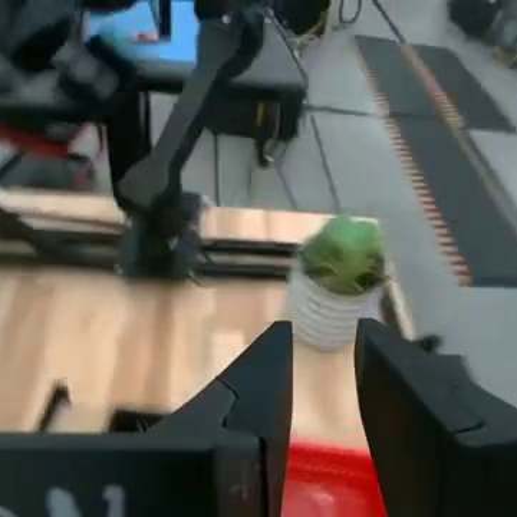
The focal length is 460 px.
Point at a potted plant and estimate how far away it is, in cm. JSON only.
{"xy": [336, 282], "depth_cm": 61.2}
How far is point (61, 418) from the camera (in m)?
0.57
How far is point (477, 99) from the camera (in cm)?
302.8
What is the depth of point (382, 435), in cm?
8.7
